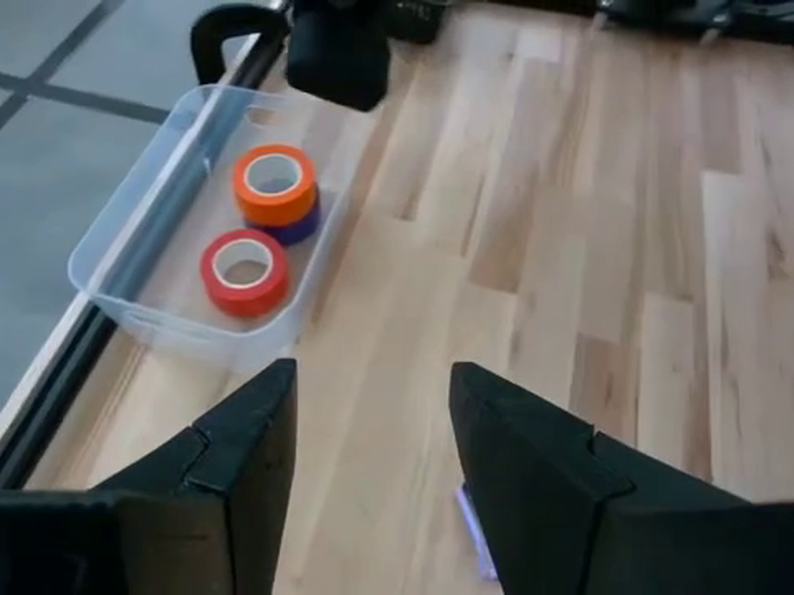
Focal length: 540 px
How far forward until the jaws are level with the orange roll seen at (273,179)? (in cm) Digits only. 32.4
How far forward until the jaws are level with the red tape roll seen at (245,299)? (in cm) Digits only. 25.5
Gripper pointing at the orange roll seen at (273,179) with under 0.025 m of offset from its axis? Nope.
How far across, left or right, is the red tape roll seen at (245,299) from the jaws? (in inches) 2.8 left
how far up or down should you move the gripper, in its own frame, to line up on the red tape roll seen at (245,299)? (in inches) 2.8 down
